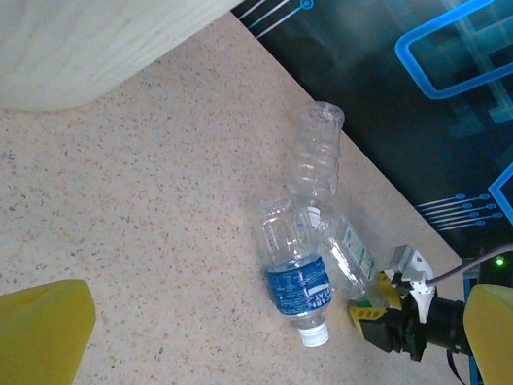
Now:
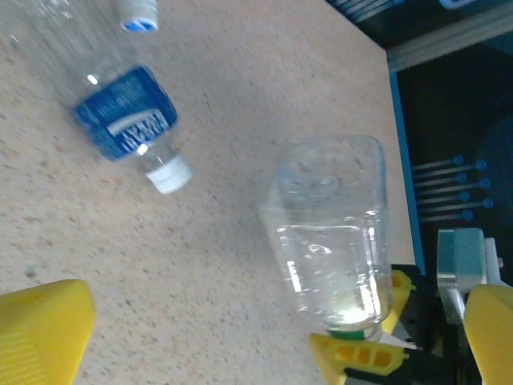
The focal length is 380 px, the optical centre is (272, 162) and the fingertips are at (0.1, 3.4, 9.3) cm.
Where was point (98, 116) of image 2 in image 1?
[305, 280]
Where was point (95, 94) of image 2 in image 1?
[306, 266]
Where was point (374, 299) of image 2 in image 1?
out of view
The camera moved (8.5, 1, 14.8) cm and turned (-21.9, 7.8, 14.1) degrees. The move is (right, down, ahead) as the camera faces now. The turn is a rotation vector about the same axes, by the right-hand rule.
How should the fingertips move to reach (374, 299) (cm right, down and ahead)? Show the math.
Match in image 1: out of view, so can't triangulate
Depth ≈ 19.5 cm
Right of the camera = (x - centre x) × depth / focal length = (374 - 272) × 19.5 / 380 = 5.2 cm
Down from the camera = (y - centre y) × depth / focal length = (299 - 162) × 19.5 / 380 = 7.0 cm
Offset = (right, down, depth) - fingertips = (5.2, 7.0, 19.5) - (0.1, 3.4, 9.3) = (5.1, 3.6, 10.2) cm
Would closing now pinch that exact spot? no
